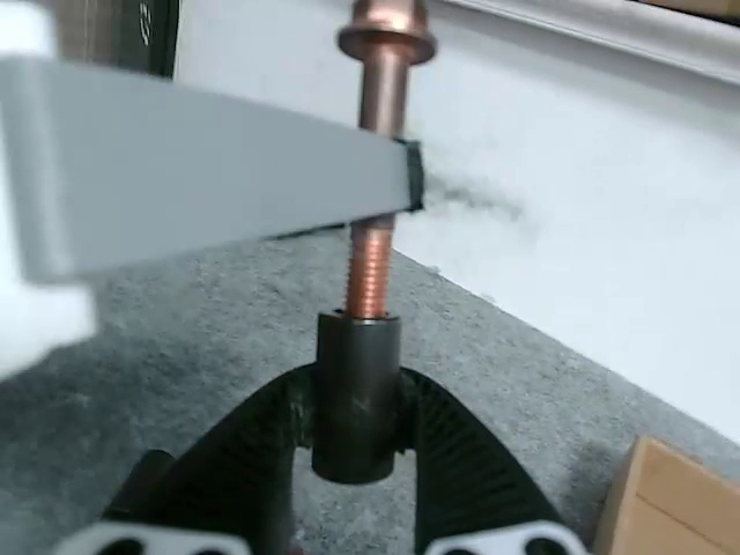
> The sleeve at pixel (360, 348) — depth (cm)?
11.2 centimeters
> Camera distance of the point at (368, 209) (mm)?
107 millimeters
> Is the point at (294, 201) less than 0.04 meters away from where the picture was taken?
no
